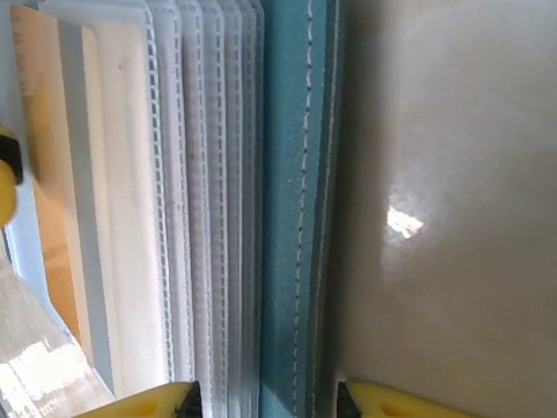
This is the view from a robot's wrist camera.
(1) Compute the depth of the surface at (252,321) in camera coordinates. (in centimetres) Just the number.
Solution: 9.2
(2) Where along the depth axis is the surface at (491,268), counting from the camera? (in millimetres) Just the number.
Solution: 69
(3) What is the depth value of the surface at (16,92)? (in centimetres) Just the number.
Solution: 13.2
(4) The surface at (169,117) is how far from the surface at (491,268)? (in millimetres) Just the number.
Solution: 49
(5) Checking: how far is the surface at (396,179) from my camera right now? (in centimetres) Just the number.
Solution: 7.5
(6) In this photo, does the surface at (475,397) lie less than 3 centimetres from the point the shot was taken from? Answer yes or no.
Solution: no
